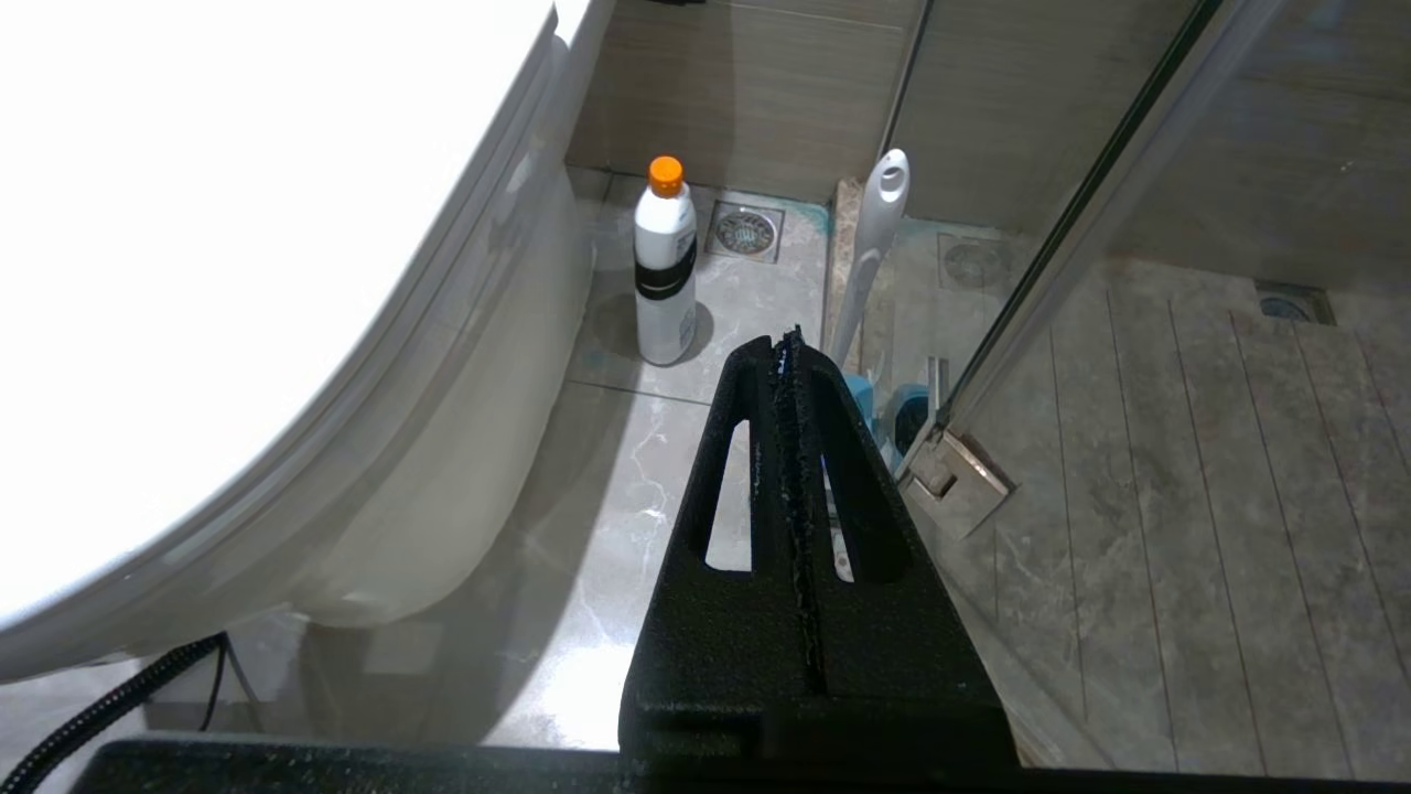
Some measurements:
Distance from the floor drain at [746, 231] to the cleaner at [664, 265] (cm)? 29.2
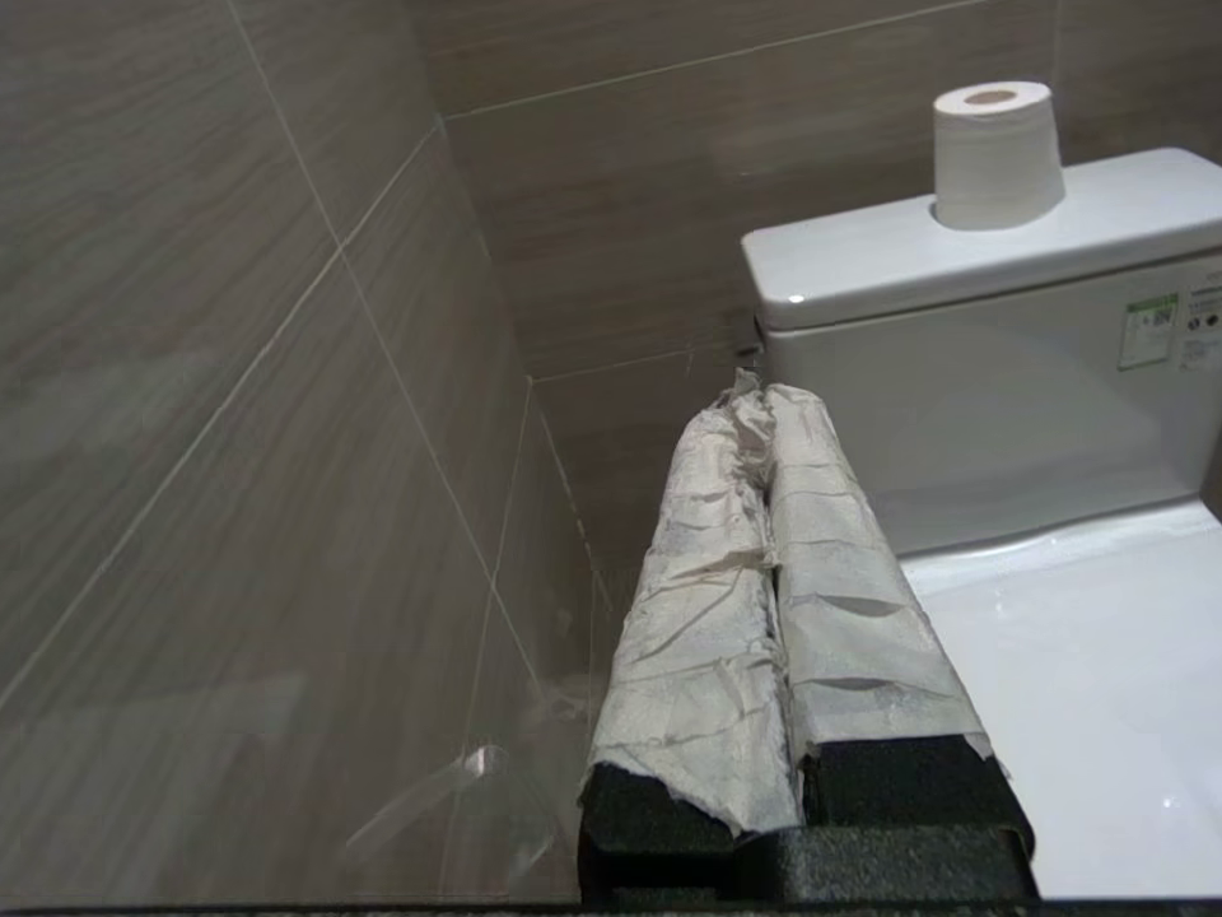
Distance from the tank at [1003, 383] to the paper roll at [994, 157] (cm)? 18.9
